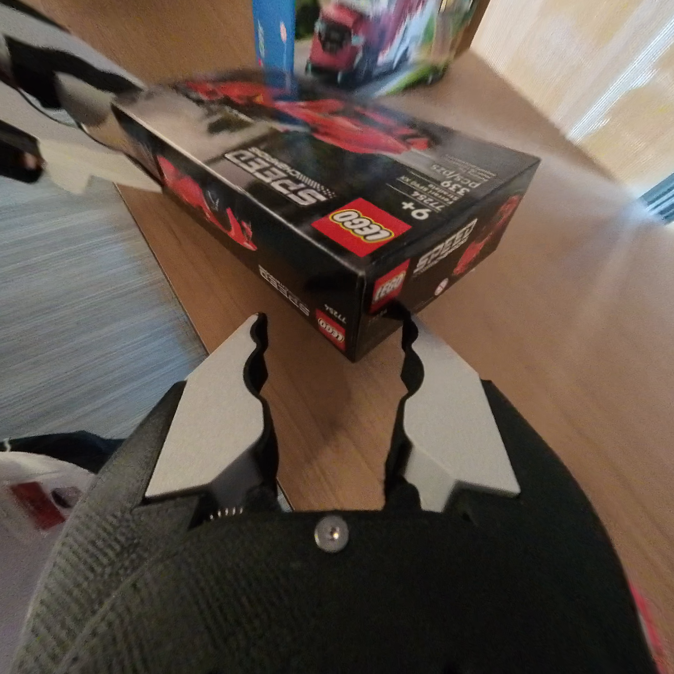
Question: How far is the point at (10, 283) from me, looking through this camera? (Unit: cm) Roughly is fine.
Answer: 131

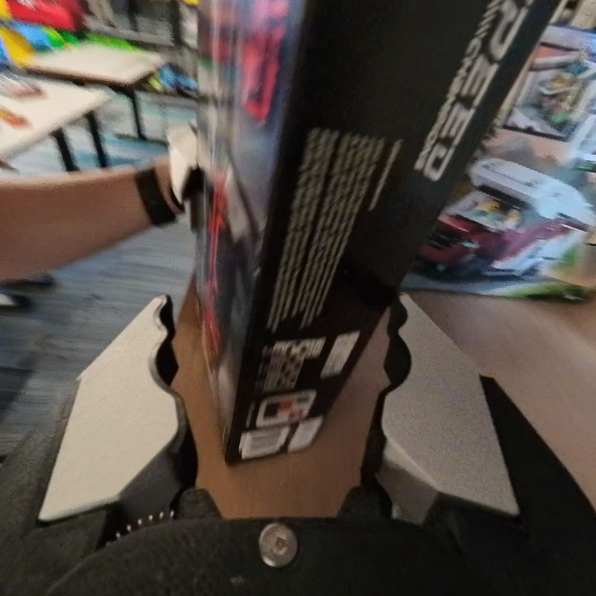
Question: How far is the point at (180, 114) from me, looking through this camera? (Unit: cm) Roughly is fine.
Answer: 463

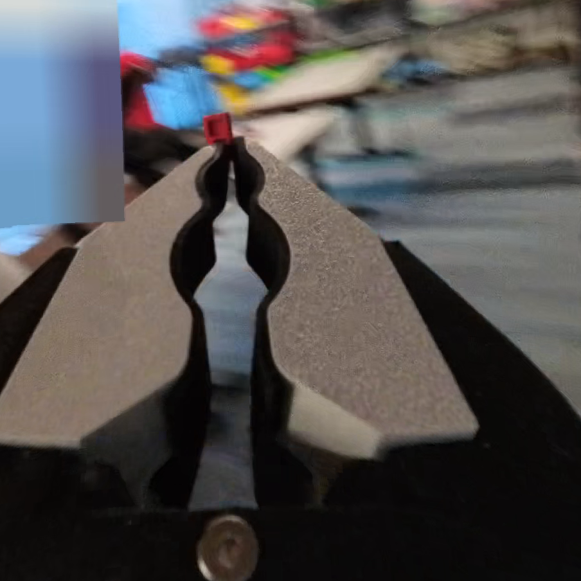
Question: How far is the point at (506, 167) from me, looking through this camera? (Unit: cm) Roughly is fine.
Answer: 322

